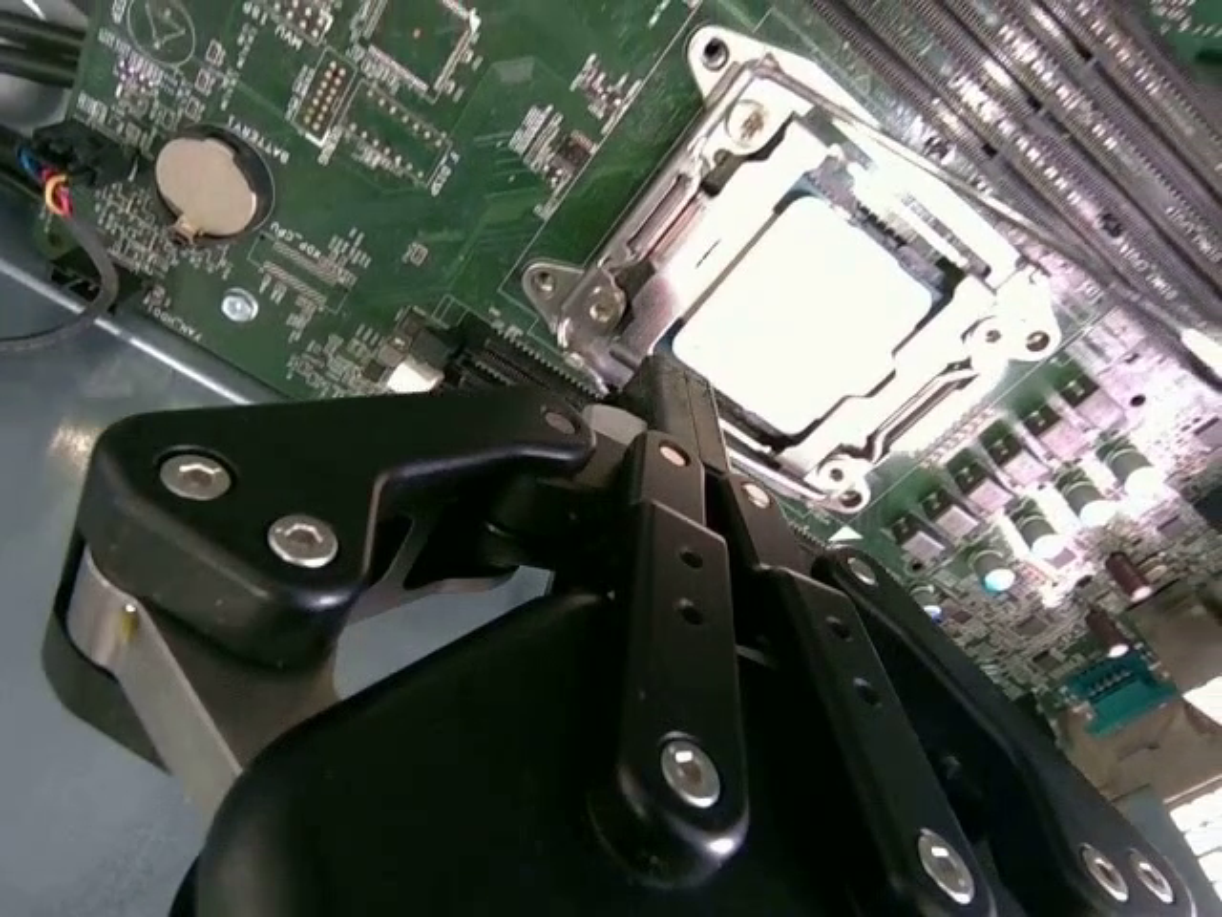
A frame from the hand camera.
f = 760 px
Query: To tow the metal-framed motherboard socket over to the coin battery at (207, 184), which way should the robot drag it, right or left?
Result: Left.
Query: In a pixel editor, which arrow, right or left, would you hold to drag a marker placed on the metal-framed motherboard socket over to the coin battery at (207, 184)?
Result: Left.
